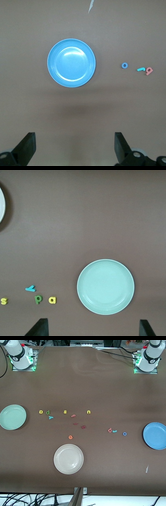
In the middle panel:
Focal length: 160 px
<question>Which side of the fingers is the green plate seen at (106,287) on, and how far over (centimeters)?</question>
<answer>right: 1.7 centimeters</answer>
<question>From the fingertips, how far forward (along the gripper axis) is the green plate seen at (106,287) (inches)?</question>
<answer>15.3 inches</answer>
